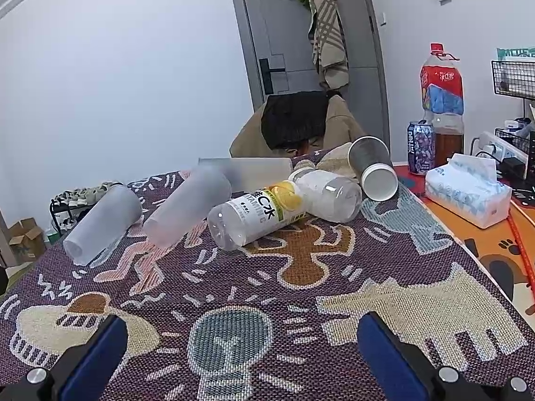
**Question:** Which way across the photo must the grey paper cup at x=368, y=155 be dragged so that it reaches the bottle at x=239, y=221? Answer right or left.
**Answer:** Left

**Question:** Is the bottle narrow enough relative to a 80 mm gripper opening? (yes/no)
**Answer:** Yes

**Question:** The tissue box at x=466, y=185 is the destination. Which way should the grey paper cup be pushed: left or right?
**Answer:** Right

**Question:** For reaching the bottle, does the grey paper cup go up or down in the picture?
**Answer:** Down

